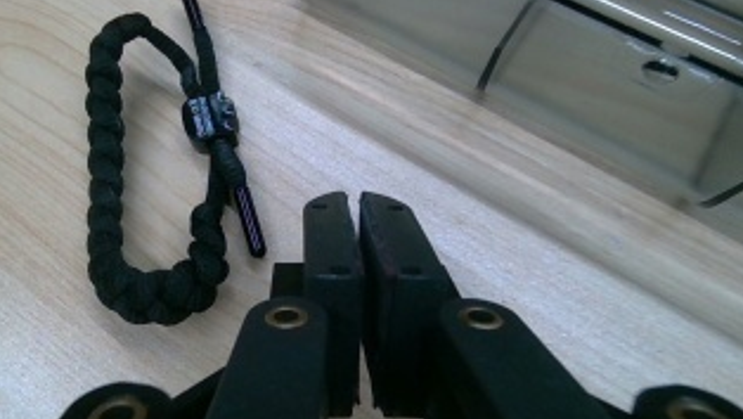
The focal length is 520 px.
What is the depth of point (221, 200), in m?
0.128
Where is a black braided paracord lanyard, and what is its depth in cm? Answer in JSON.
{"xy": [152, 294], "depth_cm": 10.6}
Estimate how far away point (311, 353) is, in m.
0.063
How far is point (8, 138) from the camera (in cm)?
14.2
